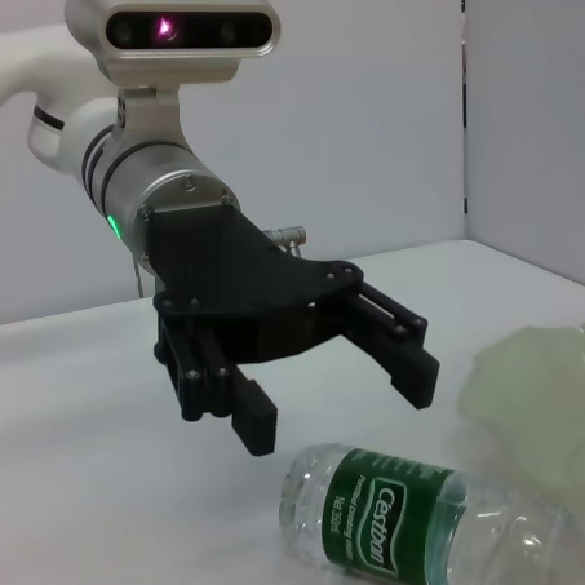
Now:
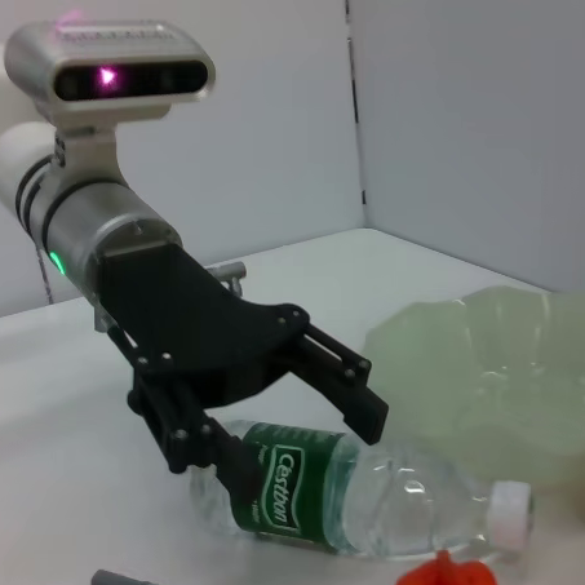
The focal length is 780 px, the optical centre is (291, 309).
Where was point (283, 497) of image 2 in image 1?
[381, 536]
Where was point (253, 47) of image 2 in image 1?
[363, 45]
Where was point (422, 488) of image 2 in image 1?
[538, 542]
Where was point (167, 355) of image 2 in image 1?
moved
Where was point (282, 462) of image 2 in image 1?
[381, 497]
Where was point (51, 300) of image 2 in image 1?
[140, 293]
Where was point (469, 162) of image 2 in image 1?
out of view
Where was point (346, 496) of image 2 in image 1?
[452, 542]
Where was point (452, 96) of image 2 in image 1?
[577, 104]
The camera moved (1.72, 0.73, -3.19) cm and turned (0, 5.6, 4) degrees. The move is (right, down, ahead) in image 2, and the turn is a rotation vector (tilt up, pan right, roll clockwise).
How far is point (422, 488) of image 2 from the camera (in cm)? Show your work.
In image 1: (538, 542)
Lens distortion: small
With the camera's turn undone = (538, 542) rotated by (0, -5.6, -4) degrees = (471, 521)
Disparity in x = 471 - 422 = 49 px
Pixels from centre = 471 - 291 = 180 px
Depth = (focal length * move right - pixels from centre * move ahead) / disparity = (780 * 1.72 - 180 * (-3.19)) / 49 = (1341.6 - (-574.2)) / 49 = 1915.8 / 49 = 39.1 cm
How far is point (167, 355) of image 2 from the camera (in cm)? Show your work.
In image 1: it moved, so can't triangulate
Depth by eye ≈ 32.7 cm
